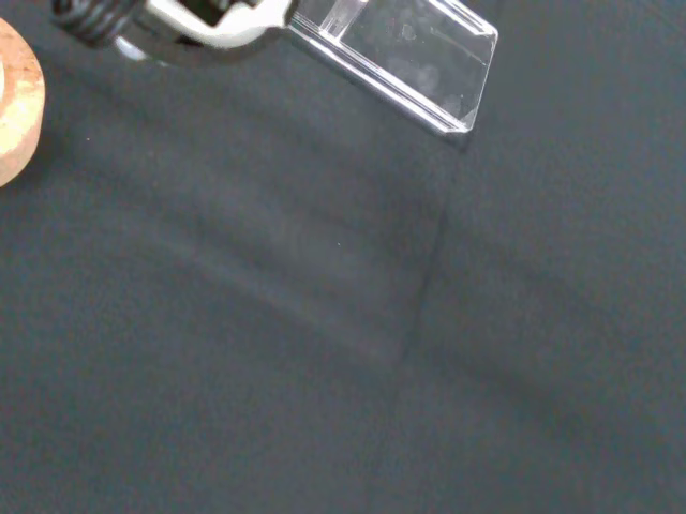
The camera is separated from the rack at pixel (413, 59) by 0.41 m.
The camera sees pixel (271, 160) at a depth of 0.34 m.
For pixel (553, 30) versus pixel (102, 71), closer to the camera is pixel (102, 71).
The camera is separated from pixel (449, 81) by 0.42 m.
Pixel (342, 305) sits 0.33 m from the camera.
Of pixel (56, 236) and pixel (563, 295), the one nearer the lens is pixel (56, 236).
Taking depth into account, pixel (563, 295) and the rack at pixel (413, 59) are 0.17 m apart.
